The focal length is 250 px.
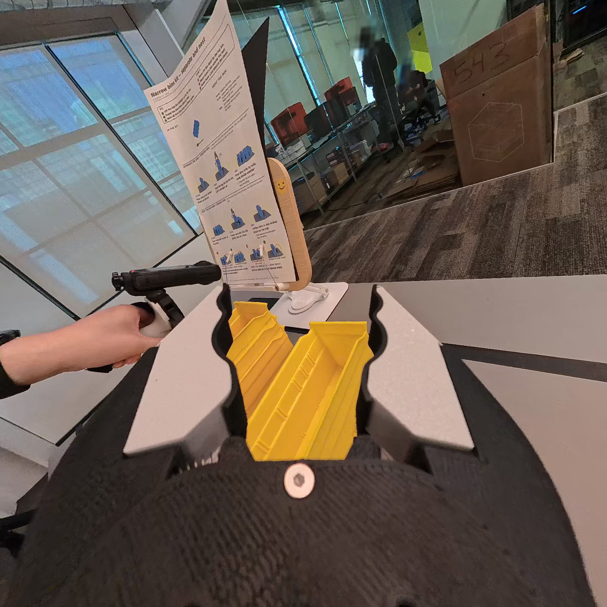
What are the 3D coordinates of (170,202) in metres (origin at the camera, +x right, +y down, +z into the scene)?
(-1.608, -1.229, 3.088)

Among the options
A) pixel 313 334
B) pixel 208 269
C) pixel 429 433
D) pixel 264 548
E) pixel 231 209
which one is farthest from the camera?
pixel 231 209

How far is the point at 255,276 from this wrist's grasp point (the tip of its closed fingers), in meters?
0.427

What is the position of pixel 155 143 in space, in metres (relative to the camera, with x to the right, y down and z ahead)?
(-1.724, -1.868, 2.965)

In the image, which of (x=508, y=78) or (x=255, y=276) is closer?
(x=255, y=276)

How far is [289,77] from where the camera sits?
4375mm

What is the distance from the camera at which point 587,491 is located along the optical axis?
0.218 m

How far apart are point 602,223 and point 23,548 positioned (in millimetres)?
2055

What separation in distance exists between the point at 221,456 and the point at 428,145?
3.478 metres

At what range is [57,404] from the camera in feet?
7.685

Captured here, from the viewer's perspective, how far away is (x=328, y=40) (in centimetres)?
492.8

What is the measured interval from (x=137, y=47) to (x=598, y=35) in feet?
19.887

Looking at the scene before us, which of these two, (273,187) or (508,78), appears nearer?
(273,187)

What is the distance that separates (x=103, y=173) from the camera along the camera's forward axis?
263.7cm

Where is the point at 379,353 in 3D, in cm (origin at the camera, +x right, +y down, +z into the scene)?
(2.6, 1.7, 8.8)

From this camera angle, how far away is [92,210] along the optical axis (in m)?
2.579

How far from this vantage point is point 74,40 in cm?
246.1

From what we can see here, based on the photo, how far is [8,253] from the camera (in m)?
2.194

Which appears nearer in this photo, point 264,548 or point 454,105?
point 264,548

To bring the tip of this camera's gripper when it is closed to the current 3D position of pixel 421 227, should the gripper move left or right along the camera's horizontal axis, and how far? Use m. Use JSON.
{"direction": "right", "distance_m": 1.011}

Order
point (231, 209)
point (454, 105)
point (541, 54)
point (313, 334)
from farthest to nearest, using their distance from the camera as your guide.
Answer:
point (454, 105), point (541, 54), point (231, 209), point (313, 334)

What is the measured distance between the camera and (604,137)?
1835mm

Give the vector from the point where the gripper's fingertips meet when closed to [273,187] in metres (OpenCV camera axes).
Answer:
(-0.050, -0.185, 0.280)

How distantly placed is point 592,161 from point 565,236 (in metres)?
0.904

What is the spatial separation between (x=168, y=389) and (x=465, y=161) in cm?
284.1

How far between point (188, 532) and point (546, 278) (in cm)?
53.1

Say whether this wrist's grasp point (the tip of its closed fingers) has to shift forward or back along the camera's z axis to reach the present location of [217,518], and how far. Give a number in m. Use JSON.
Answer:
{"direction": "back", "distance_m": 0.108}
